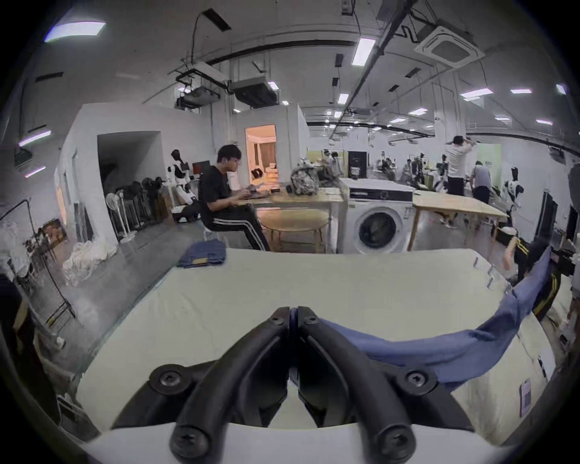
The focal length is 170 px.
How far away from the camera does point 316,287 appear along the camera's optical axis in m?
0.692

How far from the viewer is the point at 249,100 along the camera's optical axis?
169.53 inches

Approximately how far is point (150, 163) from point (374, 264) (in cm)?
557.8

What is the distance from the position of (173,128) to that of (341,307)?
540.4cm

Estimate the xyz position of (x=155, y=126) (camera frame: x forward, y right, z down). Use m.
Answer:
(2.866, -3.361, -2.649)

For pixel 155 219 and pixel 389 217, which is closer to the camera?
pixel 389 217

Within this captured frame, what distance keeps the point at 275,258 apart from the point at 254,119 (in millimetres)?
6430

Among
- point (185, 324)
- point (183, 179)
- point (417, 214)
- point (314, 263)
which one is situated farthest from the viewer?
point (183, 179)

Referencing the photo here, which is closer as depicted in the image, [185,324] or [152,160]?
[185,324]

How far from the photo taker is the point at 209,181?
1438 mm

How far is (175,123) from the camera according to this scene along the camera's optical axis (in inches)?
136.33

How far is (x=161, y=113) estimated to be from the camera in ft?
9.551

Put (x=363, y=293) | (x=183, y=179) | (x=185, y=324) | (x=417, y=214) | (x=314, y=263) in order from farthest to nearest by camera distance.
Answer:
(x=183, y=179) → (x=417, y=214) → (x=314, y=263) → (x=363, y=293) → (x=185, y=324)

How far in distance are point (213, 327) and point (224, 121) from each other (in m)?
6.284

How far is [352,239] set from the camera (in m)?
1.511

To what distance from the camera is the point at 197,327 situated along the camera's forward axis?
19.45 inches

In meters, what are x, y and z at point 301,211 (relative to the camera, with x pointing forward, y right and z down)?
(1.967, 0.135, -0.248)

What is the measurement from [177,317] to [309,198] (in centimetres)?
130.5

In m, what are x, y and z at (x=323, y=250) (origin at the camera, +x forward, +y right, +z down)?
(2.005, 0.392, 0.217)

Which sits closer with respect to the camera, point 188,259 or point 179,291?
point 179,291

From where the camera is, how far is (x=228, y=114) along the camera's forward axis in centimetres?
474.1

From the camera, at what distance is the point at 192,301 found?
604mm

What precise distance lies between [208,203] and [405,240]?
1857 mm
